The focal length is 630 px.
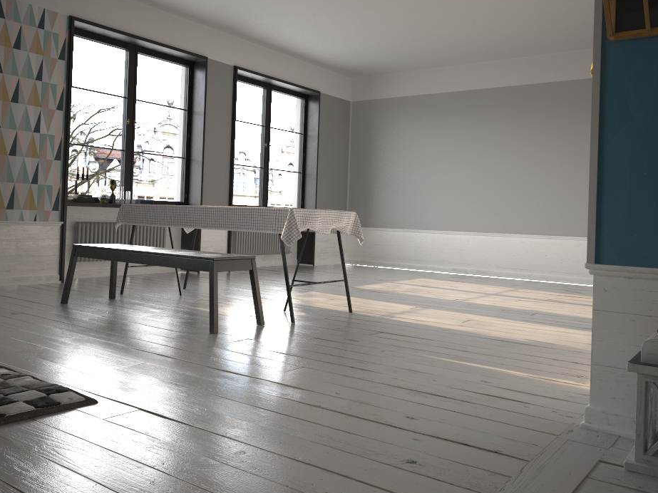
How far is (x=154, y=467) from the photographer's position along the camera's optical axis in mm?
1821

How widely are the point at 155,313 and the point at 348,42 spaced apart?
489cm

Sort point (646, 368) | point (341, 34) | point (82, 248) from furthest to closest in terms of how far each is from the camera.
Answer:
point (341, 34), point (82, 248), point (646, 368)

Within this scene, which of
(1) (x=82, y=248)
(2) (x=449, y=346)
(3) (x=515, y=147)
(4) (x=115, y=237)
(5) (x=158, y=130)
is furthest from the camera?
(5) (x=158, y=130)

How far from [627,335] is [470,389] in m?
0.76

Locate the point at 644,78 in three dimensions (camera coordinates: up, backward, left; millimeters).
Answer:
(591, -2211, -1109)

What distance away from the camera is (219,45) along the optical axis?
7680mm

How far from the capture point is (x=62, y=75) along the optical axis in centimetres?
603

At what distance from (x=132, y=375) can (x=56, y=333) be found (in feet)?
3.69

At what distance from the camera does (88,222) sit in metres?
6.64

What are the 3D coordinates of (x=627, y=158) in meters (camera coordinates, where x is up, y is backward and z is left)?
(0.31, -2.25, -1.06)

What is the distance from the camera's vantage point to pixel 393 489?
5.73 feet

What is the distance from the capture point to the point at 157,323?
13.5 feet

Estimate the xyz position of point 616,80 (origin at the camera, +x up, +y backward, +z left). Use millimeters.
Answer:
(598, -2262, -1036)

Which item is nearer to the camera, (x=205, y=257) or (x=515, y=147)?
(x=205, y=257)

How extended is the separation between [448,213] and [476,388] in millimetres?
6522

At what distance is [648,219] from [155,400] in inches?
75.5

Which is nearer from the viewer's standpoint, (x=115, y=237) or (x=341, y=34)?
(x=115, y=237)

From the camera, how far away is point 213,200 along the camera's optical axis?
306 inches

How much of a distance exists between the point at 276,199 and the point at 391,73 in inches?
1843

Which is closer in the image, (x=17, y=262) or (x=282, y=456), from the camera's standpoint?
(x=282, y=456)

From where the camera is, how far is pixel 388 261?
975cm

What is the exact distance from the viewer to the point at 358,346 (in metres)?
3.64
